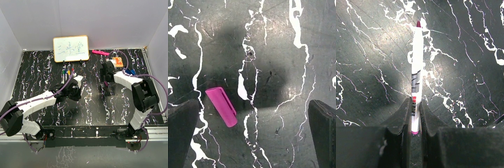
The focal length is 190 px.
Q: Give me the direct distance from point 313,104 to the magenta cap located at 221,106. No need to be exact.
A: around 8 centimetres
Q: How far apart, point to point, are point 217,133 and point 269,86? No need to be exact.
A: around 7 centimetres
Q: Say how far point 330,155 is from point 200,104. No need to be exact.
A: around 13 centimetres
